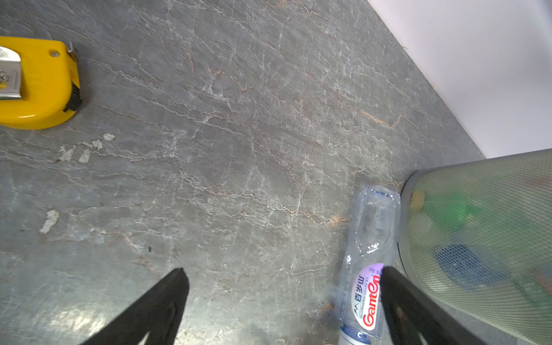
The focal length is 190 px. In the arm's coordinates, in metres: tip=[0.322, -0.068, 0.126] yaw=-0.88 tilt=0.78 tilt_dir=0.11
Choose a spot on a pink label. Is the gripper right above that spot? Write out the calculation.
Pink label: pixel (365, 293)
Going straight down, the gripper lands at: (222, 242)
Gap right in the picture: about 0.142 m
Gap up in the picture: about -0.054 m
Picture right, in the arm's axes = (cos(yaw), sin(yaw)) = (cos(-0.88), sin(-0.88)) = (0.637, -0.771)
Picture up, in the arm's axes = (-sin(yaw), cos(yaw)) = (0.771, 0.637)
Move = gap right * picture right + gap up * picture up = 0.142 * (0.637, -0.771) + (-0.054) * (0.771, 0.637) = (0.049, -0.144) m
Target = tip + move = (0.322, -0.068) + (0.049, -0.144) = (0.371, -0.212) m
Length of the move = sqrt(0.049^2 + (-0.144)^2) = 0.152 m
Lined up (within 0.02 m)? 0.152 >= 0.02, so no
